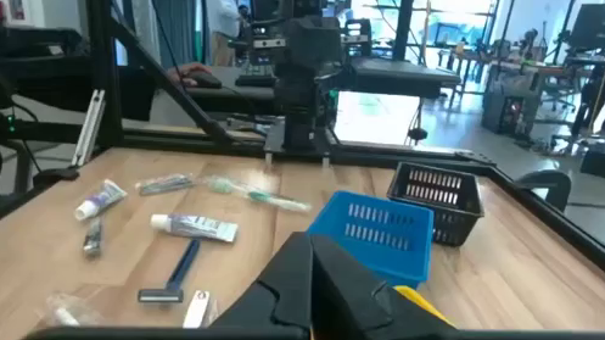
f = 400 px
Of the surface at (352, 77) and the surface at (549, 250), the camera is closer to the surface at (549, 250).
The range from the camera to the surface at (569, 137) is 416.9 centimeters.
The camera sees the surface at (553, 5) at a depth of 443.8 centimeters.
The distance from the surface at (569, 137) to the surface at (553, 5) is 145.3 centimeters.
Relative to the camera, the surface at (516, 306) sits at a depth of 39.8 centimeters.
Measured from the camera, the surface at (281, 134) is 82.8 centimeters away.
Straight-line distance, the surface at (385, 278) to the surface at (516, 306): 16.6 centimeters.
